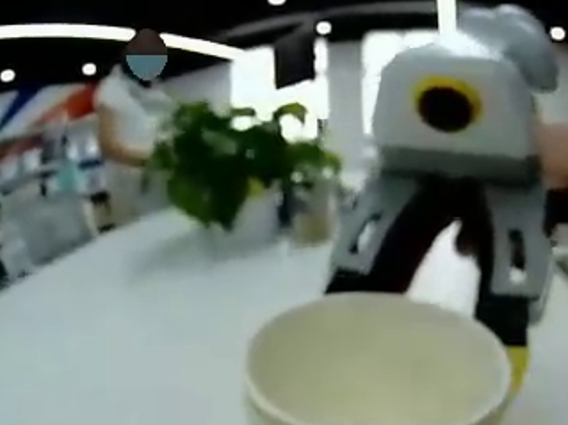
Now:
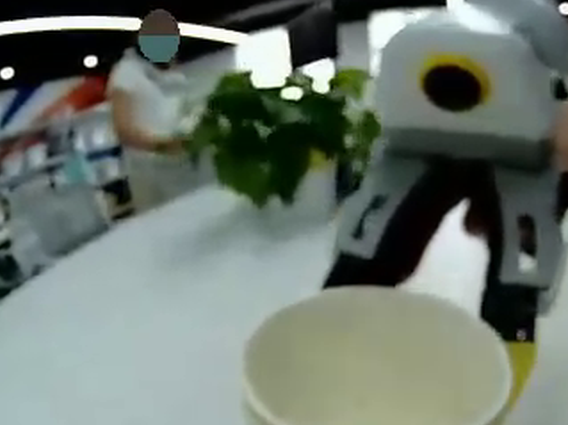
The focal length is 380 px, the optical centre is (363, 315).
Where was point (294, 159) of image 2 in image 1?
[233, 187]
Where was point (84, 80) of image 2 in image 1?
[82, 87]
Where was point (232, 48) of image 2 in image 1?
[226, 64]
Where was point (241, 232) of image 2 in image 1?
[193, 252]
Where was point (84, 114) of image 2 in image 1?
[79, 122]
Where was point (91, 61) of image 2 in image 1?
[90, 69]
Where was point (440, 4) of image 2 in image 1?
[431, 26]
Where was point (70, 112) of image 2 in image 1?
[66, 119]
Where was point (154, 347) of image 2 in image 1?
[91, 352]
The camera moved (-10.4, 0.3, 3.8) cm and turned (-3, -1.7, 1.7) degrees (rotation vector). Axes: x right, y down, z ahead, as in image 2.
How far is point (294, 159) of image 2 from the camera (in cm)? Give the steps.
Match in image 1: (233, 187)
Lens distortion: too large to triangulate
Depth by eye ≈ 56.1 cm
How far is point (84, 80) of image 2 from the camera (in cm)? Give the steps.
Match in image 1: (82, 87)
Lens distortion: too large to triangulate
Depth by eye ≈ 340.1 cm
